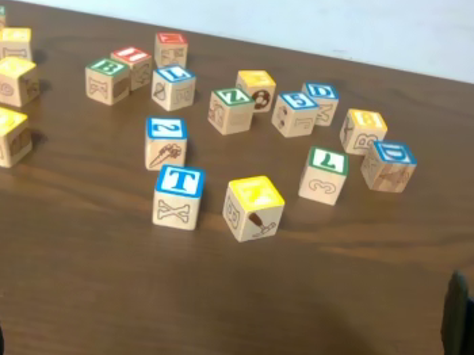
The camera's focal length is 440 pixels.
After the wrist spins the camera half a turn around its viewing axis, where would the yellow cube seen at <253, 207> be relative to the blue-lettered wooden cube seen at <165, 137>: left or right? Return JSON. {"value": "left"}
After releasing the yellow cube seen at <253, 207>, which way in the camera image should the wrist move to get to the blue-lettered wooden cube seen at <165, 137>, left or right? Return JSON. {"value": "left"}
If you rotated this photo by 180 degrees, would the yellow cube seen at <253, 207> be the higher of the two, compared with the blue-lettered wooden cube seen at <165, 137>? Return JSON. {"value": "yes"}
